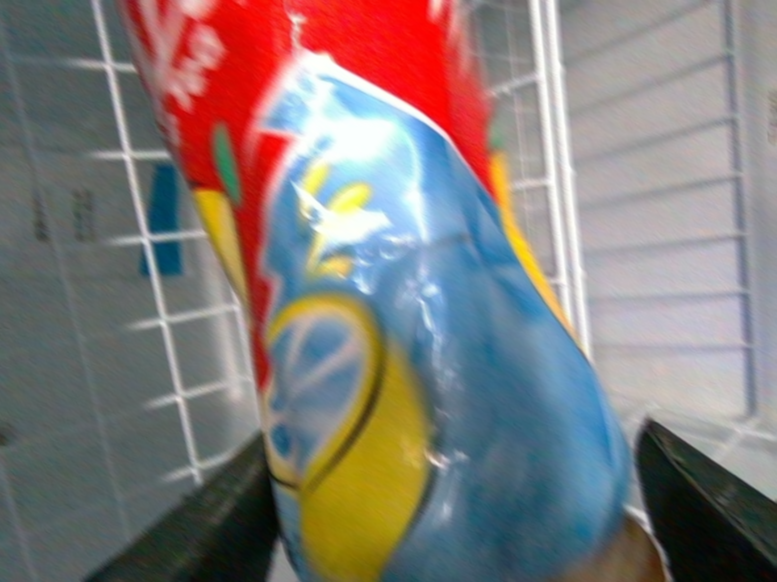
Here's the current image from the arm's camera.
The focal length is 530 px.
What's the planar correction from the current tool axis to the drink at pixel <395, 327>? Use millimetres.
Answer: Translate 11 mm left and 34 mm up.
